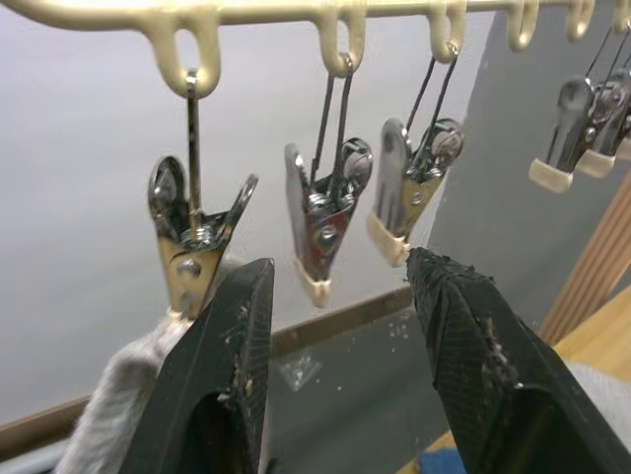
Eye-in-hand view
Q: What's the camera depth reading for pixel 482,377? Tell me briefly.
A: About 6.5 centimetres.
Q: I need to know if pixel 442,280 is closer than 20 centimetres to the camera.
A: yes
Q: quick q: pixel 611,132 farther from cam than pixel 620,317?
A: no
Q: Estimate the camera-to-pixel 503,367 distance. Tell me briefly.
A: 6.1 centimetres.
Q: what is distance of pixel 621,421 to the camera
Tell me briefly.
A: It's 29.6 centimetres away.
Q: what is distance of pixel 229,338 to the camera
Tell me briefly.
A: Estimated at 6.8 centimetres.
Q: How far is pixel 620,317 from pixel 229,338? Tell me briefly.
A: Approximately 50.7 centimetres.
